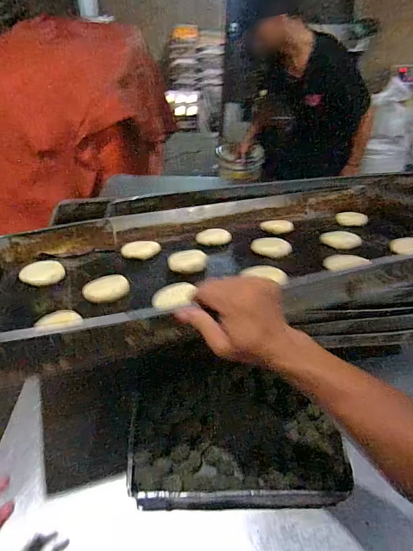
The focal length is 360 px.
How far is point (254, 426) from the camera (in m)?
0.620
